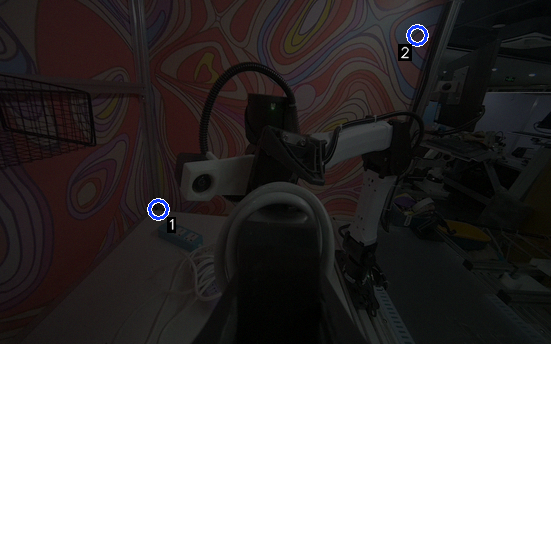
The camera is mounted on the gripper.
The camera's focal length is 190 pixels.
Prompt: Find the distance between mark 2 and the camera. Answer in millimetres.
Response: about 666 millimeters

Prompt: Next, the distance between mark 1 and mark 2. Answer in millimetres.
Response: about 1186 millimeters

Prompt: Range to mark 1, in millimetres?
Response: about 844 millimeters

